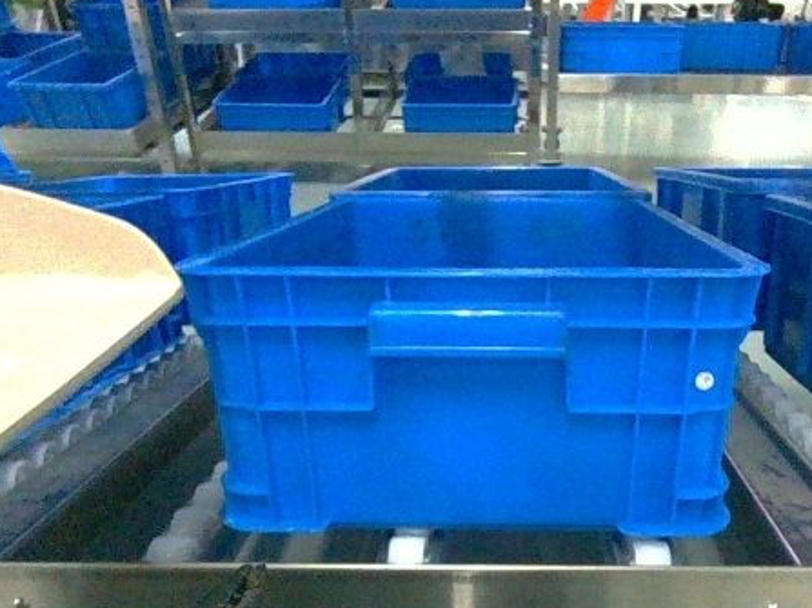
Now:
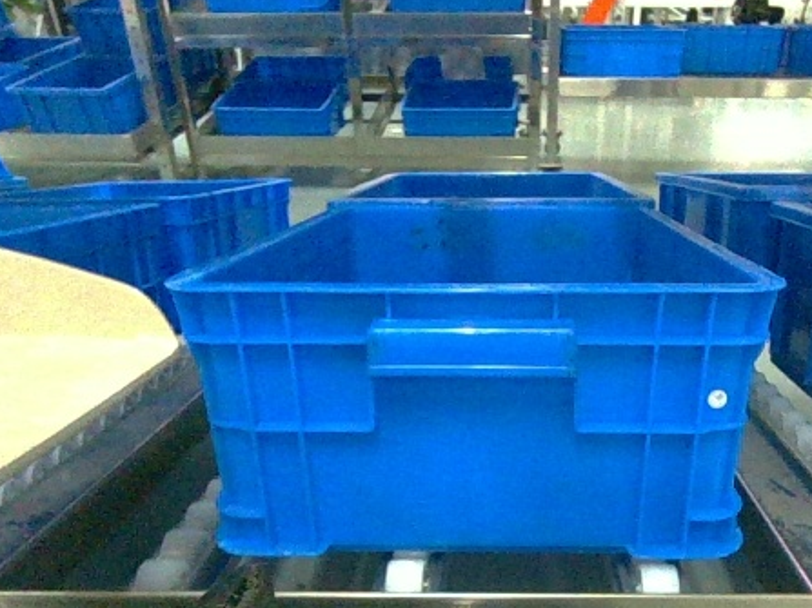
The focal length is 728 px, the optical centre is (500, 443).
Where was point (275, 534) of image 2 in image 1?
[279, 511]
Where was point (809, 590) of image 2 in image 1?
[795, 563]
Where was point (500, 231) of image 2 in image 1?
[499, 223]
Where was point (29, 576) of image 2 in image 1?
[46, 549]
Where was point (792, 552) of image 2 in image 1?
[780, 529]
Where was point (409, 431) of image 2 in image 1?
[410, 411]
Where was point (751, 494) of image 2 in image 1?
[740, 474]
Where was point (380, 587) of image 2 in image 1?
[383, 560]
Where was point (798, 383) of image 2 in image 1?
[791, 373]
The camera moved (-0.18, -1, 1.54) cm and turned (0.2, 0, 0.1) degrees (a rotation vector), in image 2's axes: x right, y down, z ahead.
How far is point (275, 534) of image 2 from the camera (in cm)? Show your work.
Same point in image 1: (279, 511)
Lens distortion: small
With the camera's turn undone = (279, 511) rotated by (-0.2, 0, -0.1) degrees = (279, 514)
Shift in y = 514 - 534 = -20 px
Pixels from centre = 514 - 443 = 71 px
Depth = (focal length · move down - pixels from centre · move ahead) / shift = (728 · (-1) - 71 · 1.54) / (-20) = (-728 - 109.34) / (-20) = -837.34 / (-20) = 41.9 cm
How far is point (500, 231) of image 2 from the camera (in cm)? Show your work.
Same point in image 1: (499, 223)
Lens distortion: small
With the camera's turn undone = (499, 223) rotated by (-0.2, 0, -0.1) degrees = (499, 226)
Shift in y = 226 - 231 = -5 px, too small to triangulate
Depth ≈ 76.5 cm
